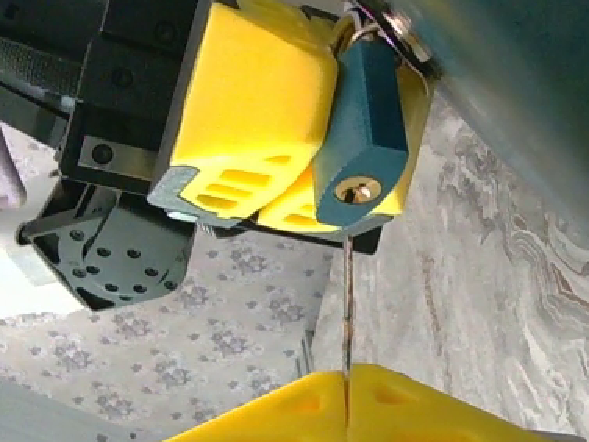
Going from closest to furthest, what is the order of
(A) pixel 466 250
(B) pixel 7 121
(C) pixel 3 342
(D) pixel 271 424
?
1. (D) pixel 271 424
2. (B) pixel 7 121
3. (A) pixel 466 250
4. (C) pixel 3 342

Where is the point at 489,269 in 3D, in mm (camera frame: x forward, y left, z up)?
(318, -103, -25)

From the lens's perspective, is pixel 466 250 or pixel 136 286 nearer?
pixel 136 286

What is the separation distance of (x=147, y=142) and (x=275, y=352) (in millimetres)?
694

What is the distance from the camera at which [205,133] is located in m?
0.118

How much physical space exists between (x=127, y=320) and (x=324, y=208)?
74.8 centimetres

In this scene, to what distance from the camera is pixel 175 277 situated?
0.293 metres

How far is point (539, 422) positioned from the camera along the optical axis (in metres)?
0.248

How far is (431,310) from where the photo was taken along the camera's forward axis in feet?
1.278

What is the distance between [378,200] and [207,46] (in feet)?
0.149

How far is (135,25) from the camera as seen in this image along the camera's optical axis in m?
0.168

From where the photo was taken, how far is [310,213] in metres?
0.141

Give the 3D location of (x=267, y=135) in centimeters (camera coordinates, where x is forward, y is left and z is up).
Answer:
(11.3, 0.5, 1.6)

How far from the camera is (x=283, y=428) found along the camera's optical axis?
75 mm

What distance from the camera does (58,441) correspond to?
46.6cm

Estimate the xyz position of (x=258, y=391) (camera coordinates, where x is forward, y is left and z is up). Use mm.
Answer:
(859, 47, -231)

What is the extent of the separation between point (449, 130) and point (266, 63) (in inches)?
12.99

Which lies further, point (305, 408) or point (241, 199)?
point (241, 199)

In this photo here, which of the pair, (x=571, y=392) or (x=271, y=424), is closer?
(x=271, y=424)

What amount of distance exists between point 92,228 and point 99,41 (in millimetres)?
126

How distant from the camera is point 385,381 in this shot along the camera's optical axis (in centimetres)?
8.6

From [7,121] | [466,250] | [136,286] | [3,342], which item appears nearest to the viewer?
[7,121]

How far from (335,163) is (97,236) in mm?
192
